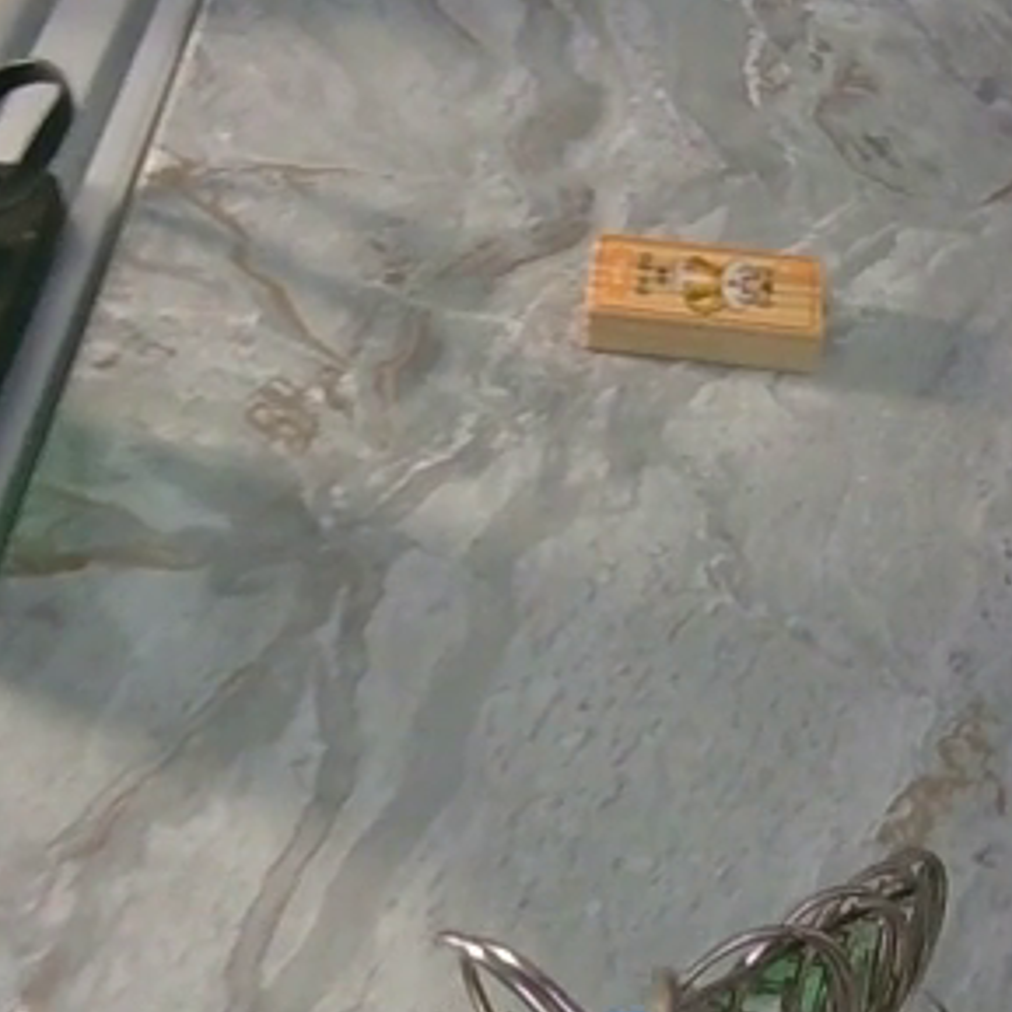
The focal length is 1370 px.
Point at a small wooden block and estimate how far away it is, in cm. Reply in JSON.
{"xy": [674, 299], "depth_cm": 34.6}
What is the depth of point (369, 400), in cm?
33.7
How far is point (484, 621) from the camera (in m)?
0.30
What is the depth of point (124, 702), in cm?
28.6
